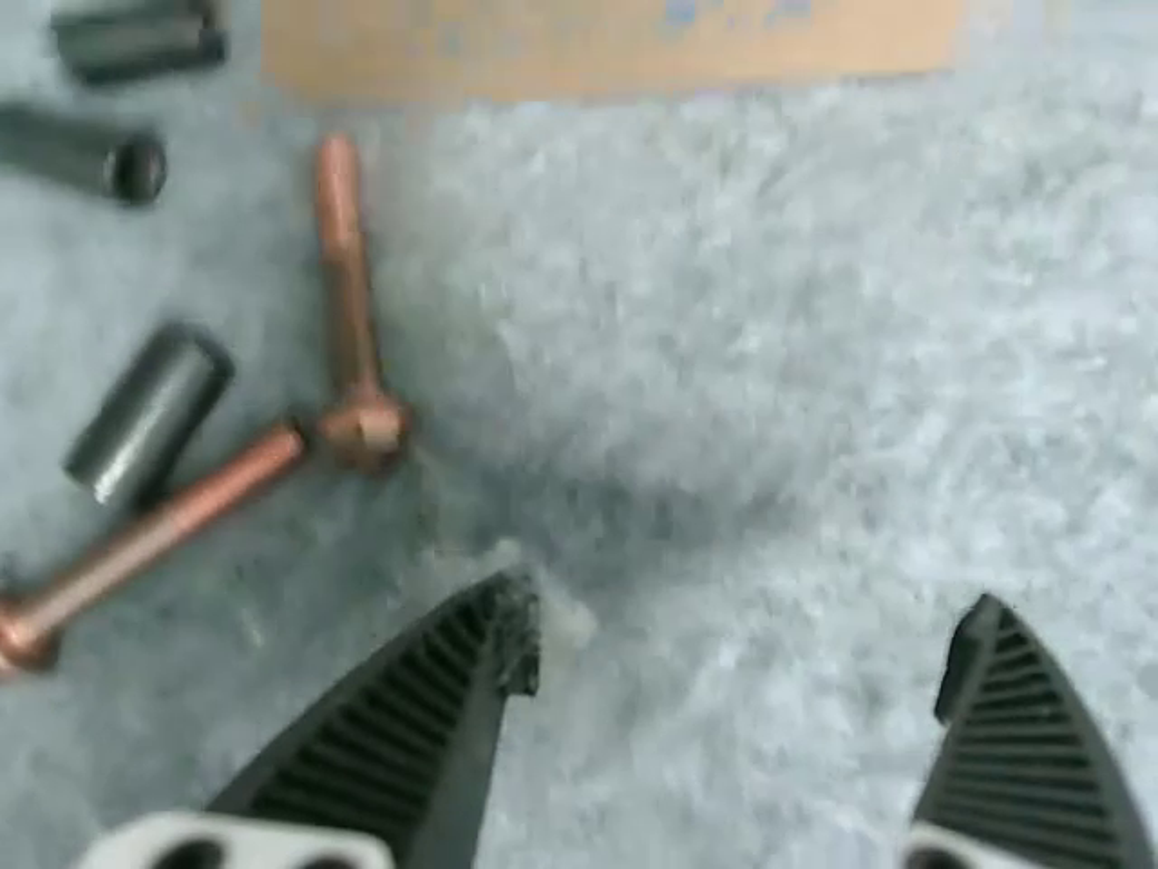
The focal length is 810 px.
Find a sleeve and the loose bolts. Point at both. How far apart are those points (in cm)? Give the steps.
Sleeve: pixel (151, 413), depth ≈ 16.9 cm
Loose bolts: pixel (344, 272), depth ≈ 17.7 cm
Offset across the image ≈ 4.8 cm
Depth offset = 17.7 - 16.9 = 0.8 cm
Straight-line distance = √(offset across the image² + depth offset²) = √(4.8² + 0.8²) = 4.9 cm
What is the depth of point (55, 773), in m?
0.162
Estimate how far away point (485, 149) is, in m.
0.190
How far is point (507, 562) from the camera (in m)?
0.167
